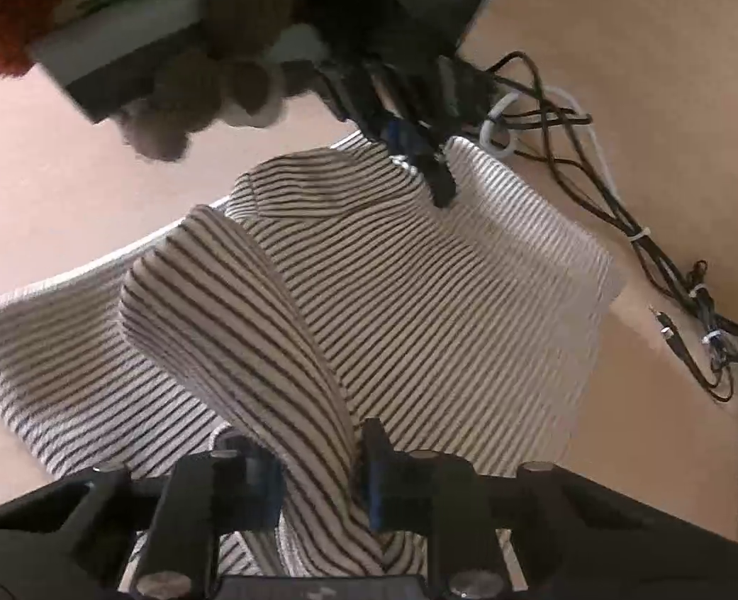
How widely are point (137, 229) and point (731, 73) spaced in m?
0.50

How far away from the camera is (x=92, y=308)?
0.18m

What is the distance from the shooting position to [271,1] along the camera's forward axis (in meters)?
0.16

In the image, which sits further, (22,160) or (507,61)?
(507,61)

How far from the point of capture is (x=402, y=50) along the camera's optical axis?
0.20 meters

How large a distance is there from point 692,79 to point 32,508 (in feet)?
1.78

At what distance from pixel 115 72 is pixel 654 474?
1.194 ft

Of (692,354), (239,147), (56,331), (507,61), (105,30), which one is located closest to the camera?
(105,30)

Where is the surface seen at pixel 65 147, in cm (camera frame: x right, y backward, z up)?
(-18.5, -27.6, 9.6)

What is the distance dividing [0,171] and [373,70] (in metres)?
0.22

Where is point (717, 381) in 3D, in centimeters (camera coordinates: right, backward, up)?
(31.7, -39.7, -7.2)

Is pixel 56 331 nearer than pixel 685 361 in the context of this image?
Yes

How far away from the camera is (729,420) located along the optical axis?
0.38m

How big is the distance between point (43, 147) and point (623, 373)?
1.372ft

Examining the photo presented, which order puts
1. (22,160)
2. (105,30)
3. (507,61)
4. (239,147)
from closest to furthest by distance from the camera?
1. (105,30)
2. (22,160)
3. (239,147)
4. (507,61)

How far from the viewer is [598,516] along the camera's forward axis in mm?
76

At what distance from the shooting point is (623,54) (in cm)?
42.7

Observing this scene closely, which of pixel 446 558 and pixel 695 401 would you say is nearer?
pixel 446 558

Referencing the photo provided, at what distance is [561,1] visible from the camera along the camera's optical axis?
0.44 meters

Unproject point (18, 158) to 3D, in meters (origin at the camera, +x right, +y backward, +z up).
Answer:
(-0.206, -0.254, 0.086)

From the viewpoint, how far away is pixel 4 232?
0.717ft

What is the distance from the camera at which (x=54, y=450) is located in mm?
149

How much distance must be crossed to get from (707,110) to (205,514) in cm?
51.9
